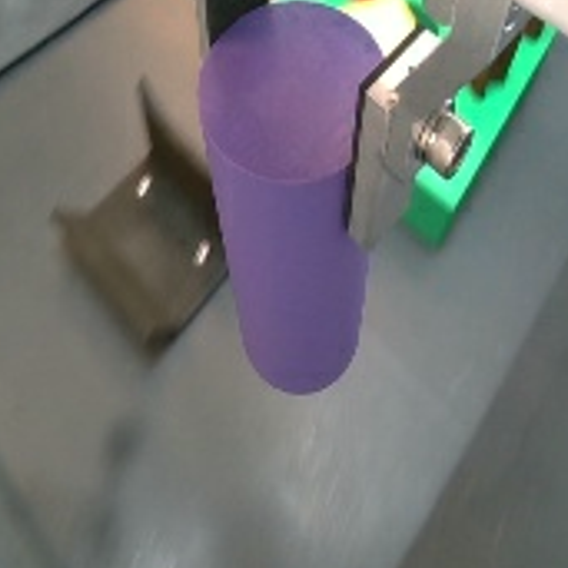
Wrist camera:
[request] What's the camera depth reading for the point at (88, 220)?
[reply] 0.438 metres
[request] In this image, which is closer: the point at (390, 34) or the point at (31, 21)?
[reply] the point at (390, 34)
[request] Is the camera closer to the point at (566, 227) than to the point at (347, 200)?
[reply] nope
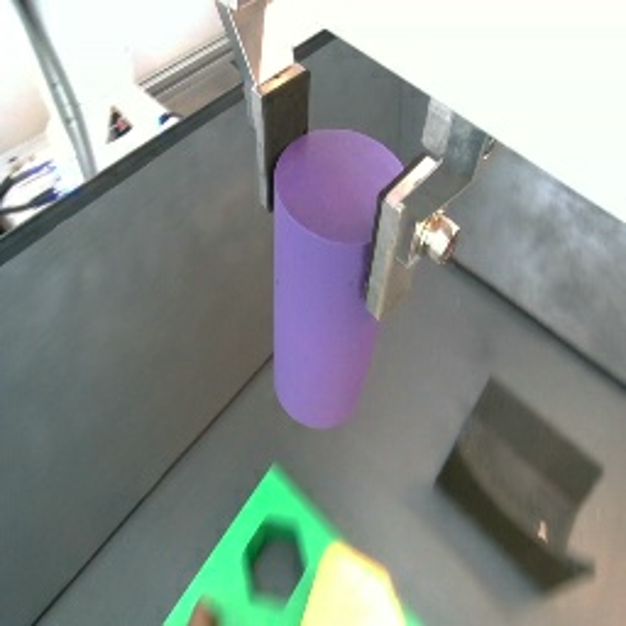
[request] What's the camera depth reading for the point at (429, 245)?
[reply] 0.112 metres
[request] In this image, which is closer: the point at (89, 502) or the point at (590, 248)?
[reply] the point at (89, 502)
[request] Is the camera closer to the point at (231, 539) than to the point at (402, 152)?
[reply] yep
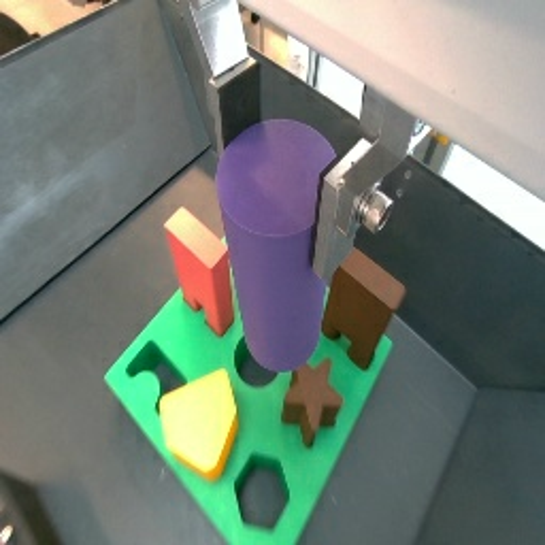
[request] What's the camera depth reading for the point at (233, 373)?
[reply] 0.362 metres
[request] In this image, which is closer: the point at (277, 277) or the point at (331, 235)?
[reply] the point at (331, 235)
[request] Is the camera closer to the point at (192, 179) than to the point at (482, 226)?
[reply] nope
